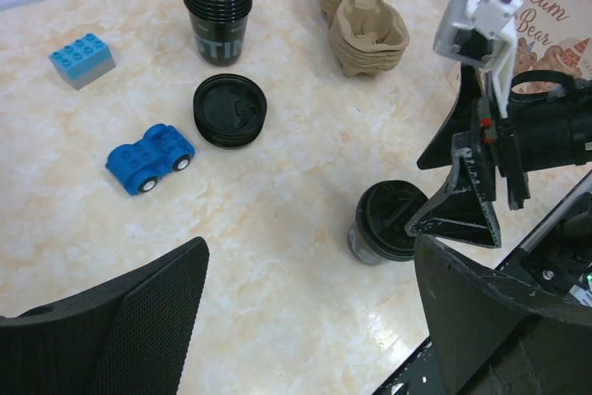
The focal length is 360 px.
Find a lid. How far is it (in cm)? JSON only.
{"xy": [228, 96], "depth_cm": 46.9}
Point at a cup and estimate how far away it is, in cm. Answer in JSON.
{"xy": [219, 16], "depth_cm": 44.4}
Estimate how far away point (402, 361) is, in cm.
41.2
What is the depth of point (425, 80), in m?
0.62
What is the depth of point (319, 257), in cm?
44.5
